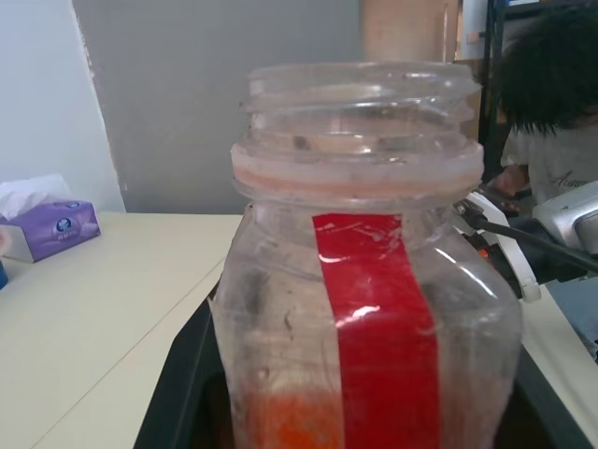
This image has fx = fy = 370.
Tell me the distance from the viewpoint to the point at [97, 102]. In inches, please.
Approx. 30.0 in.
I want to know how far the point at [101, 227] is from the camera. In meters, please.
Approx. 0.676 m.
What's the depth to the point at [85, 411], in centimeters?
Approx. 27.4 cm.
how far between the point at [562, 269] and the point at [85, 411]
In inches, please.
Approx. 14.0 in.
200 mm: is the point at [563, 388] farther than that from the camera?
Yes.
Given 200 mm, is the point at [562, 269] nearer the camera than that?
No.
